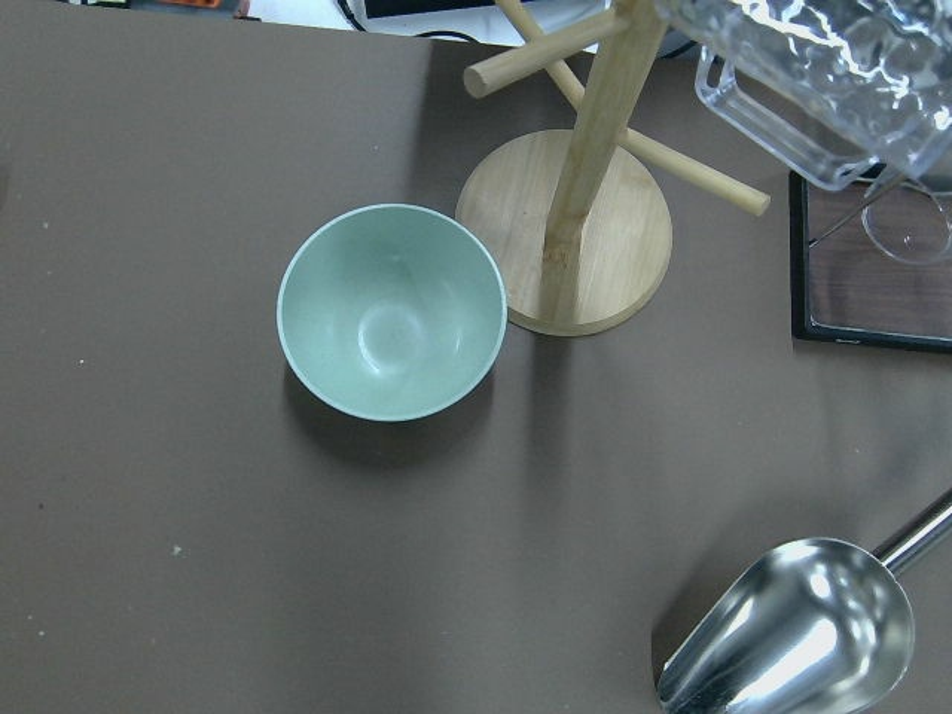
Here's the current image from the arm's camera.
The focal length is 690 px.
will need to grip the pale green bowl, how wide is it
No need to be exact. About 13 centimetres.
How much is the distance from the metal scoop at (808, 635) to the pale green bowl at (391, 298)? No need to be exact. About 33 centimetres.
